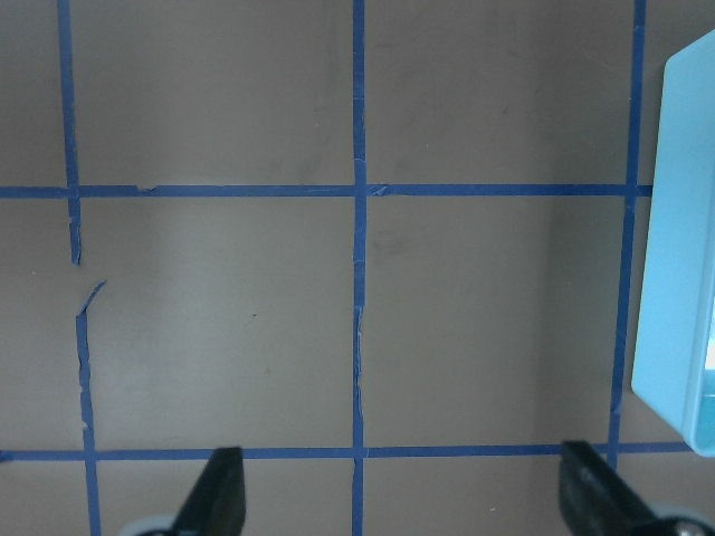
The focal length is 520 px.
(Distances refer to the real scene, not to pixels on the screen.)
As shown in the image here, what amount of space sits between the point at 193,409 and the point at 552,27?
1.505 feet

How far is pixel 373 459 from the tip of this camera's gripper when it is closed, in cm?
34.5

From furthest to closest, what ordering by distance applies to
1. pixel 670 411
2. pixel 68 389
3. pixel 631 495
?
pixel 68 389
pixel 670 411
pixel 631 495

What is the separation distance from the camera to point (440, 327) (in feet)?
1.530

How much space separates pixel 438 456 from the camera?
1.583ft

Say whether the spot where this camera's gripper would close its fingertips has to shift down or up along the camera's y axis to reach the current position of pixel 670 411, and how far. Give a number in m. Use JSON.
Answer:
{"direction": "down", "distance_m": 0.057}

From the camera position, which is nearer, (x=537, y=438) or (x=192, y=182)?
(x=192, y=182)

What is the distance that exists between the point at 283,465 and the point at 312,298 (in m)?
0.160

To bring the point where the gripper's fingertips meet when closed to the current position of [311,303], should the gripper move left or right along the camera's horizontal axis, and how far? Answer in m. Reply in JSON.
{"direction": "left", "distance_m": 0.058}

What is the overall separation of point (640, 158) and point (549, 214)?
0.305ft

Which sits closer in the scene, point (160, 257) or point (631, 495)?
point (631, 495)

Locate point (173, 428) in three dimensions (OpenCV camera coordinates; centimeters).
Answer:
(-17.5, 15.0, 47.3)

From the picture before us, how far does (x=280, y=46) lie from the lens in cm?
43.1

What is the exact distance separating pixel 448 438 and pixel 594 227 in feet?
0.765

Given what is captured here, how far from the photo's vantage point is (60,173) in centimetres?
44.0

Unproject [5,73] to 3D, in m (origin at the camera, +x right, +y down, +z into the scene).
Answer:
(-0.300, -0.160, 0.428)

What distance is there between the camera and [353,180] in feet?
1.468

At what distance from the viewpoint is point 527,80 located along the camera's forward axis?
17.31 inches

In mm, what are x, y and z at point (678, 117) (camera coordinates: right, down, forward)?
(256, -120, 418)

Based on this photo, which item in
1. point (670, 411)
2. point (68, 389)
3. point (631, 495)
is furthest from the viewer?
point (68, 389)

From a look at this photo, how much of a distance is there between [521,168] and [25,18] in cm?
43.4

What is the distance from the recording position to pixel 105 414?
0.470 meters

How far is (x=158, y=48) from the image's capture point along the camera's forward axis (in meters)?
0.429

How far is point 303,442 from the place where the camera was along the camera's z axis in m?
0.478

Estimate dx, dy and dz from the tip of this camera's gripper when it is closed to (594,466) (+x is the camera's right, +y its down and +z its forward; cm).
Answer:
(4.7, -1.0, -3.2)

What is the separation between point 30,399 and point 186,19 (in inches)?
14.28

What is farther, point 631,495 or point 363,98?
point 363,98
